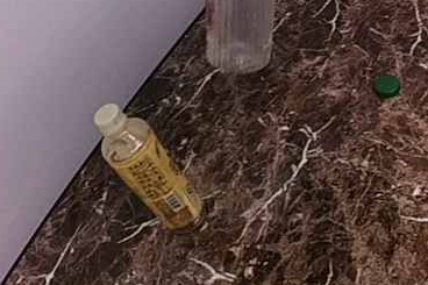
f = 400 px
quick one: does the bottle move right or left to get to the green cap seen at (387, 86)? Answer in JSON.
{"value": "right"}
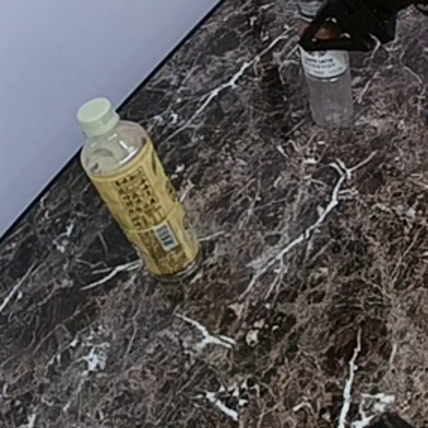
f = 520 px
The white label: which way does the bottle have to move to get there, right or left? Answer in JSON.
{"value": "right"}
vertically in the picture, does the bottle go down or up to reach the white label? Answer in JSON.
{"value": "up"}
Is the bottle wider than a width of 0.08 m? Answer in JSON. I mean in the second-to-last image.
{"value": false}
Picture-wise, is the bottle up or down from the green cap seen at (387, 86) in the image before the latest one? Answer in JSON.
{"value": "down"}
